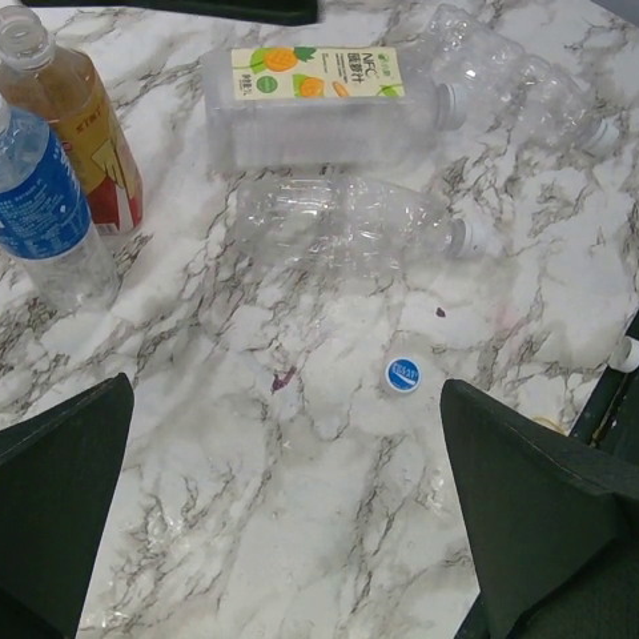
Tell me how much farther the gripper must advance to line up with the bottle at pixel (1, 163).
15.2 cm
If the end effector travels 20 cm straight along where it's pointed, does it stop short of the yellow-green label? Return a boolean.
true
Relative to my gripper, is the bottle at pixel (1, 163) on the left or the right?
left
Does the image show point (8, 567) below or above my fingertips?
below
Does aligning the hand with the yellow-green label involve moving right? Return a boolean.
false
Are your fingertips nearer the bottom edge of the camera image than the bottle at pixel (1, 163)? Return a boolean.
true
